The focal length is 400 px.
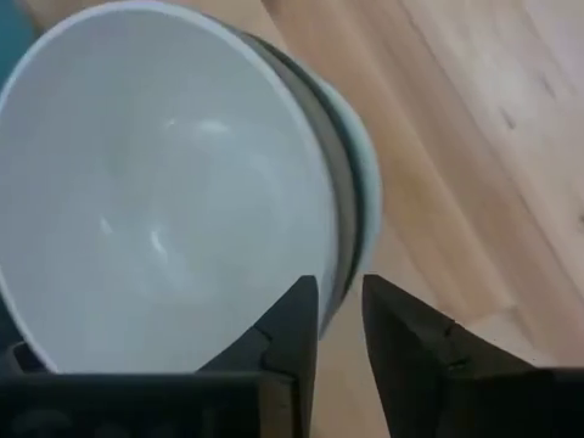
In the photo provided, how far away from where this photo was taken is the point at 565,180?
0.229 meters

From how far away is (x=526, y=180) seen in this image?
23.6 centimetres

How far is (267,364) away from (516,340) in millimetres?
244

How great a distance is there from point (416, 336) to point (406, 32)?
0.767ft

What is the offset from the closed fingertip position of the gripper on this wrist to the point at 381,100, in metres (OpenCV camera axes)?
(0.046, -0.097, 0.150)

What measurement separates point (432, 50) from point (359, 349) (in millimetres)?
207

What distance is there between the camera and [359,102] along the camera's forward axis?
0.264m

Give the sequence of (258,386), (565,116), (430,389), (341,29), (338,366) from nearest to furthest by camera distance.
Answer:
(258,386) < (430,389) < (565,116) < (341,29) < (338,366)

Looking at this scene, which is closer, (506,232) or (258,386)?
(258,386)

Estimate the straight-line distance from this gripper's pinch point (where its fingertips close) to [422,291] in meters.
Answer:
0.175

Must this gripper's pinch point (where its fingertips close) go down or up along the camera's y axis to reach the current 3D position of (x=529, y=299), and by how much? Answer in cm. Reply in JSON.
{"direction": "down", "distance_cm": 3.2}

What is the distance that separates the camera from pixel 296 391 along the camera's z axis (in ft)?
0.164

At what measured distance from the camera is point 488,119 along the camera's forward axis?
9.41 inches

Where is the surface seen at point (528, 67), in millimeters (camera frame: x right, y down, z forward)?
(140, -89, 229)

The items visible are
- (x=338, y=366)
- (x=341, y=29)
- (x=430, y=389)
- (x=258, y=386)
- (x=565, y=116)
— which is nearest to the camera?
(x=258, y=386)

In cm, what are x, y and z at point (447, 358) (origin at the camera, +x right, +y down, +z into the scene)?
(2.4, 2.2, 6.1)

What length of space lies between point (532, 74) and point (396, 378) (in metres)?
0.227

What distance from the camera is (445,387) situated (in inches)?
2.23

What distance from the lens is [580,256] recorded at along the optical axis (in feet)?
0.756

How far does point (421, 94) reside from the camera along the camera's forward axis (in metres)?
0.250

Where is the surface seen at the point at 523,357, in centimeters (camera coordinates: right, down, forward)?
(14.8, 8.8, 24.7)

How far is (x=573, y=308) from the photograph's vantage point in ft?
0.769

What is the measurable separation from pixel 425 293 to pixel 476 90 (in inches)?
5.25

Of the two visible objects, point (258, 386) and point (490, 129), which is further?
point (490, 129)

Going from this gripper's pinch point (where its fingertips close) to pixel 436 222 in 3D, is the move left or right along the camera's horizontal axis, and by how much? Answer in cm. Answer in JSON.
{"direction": "right", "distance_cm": 8.1}

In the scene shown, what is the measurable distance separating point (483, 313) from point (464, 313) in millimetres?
12

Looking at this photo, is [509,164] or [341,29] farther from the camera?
[341,29]
